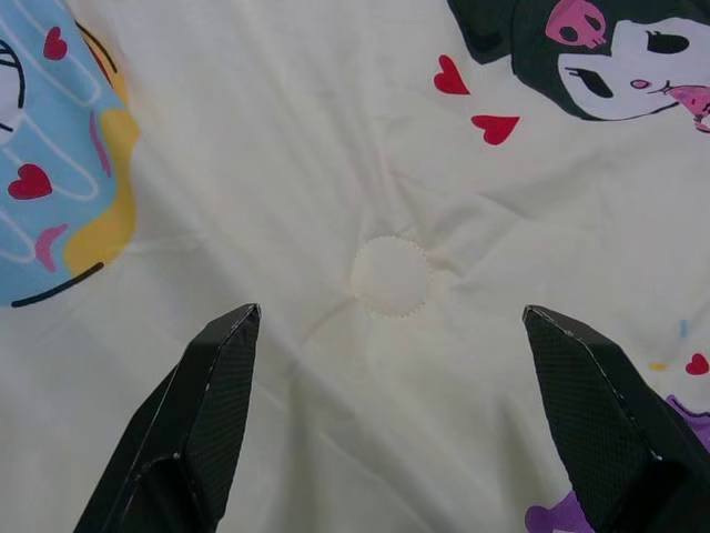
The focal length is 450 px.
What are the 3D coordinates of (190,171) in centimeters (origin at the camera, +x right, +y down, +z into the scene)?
(-6.8, -3.5, 18.3)

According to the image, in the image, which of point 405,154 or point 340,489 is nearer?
point 340,489

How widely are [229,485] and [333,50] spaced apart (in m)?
0.21

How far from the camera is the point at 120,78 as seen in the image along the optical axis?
0.638 feet

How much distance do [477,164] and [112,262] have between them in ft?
0.55

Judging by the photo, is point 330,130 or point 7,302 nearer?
point 7,302

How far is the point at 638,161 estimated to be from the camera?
0.788ft

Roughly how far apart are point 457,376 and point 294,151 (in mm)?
122

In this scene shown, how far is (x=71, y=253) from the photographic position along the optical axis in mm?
156

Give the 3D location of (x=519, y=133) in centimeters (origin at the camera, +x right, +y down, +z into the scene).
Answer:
(8.4, -6.4, 23.5)

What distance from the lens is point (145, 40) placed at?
0.20 m

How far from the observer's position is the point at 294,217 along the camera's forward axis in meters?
0.20

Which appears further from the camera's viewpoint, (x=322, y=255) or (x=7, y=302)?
(x=322, y=255)

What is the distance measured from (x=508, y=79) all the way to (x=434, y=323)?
0.476 feet

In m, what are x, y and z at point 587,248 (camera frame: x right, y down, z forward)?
(0.111, -0.004, 0.217)

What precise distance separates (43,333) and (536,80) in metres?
0.26

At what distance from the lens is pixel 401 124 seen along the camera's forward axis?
225 millimetres

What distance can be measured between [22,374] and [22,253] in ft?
0.13

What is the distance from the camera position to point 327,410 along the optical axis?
163 millimetres

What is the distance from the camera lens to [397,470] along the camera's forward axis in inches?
6.31

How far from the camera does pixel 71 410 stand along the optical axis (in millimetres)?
140
